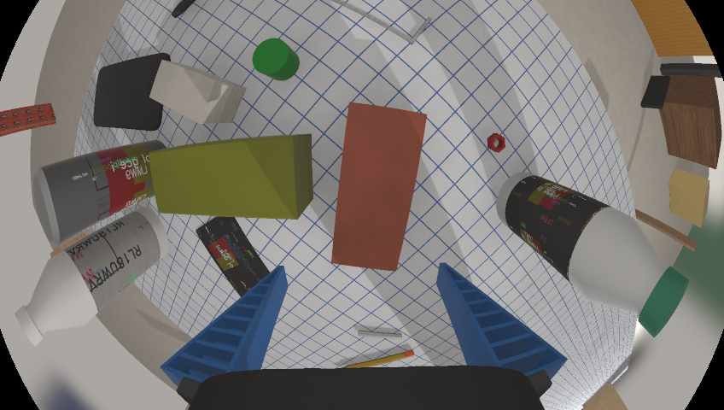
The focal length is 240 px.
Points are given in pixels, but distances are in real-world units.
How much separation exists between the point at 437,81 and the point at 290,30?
0.381 feet

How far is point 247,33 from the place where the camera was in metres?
0.139

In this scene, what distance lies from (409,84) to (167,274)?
1.079 ft

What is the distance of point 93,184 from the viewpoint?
0.084m

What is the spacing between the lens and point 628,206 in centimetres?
17.1

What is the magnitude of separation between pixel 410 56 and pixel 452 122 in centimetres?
5.7

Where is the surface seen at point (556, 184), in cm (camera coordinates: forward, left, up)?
(12.5, -13.3, 1.4)

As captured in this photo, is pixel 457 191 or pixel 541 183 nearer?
pixel 541 183

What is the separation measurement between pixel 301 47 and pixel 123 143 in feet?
0.761

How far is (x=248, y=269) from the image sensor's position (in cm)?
20.3

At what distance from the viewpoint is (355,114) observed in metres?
0.132

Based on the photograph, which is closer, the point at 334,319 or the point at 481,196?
the point at 481,196

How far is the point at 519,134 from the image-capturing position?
6.23 inches

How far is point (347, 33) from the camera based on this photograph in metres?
0.141

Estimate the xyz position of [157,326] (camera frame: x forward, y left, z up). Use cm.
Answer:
(149.1, 199.3, -118.6)

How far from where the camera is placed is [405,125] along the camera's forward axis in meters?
0.133

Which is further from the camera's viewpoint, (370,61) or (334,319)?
(334,319)
